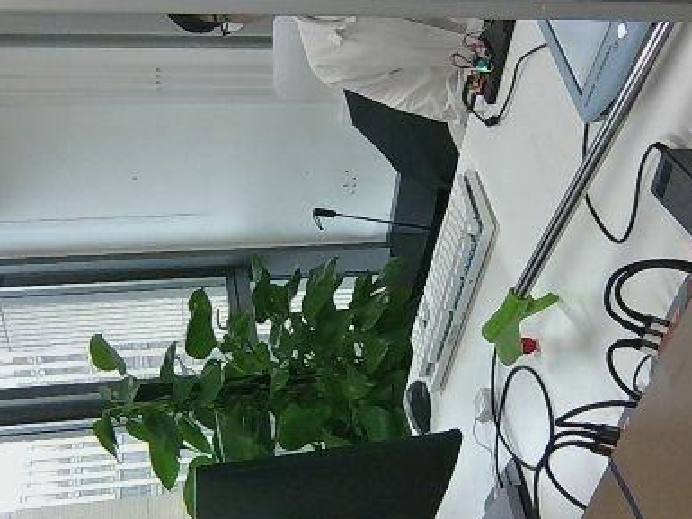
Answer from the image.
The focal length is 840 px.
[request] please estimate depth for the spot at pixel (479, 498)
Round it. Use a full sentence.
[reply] In this image, the depth of the spot at pixel (479, 498) is roughly 1.3 metres.
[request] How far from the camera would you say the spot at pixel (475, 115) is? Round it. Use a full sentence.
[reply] The estimated depth of the spot at pixel (475, 115) from the camera is 1.3 metres.
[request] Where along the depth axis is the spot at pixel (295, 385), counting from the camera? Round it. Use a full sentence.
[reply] The spot at pixel (295, 385) is at a depth of 3.0 metres.
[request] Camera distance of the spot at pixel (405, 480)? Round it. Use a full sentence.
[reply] Along the camera's viewing axis, the spot at pixel (405, 480) is 1.0 metres out.
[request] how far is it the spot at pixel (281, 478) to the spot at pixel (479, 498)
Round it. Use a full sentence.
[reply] A straight line from the spot at pixel (281, 478) to the spot at pixel (479, 498) would be 0.5 metres long.
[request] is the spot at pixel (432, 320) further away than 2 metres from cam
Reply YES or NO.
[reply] NO
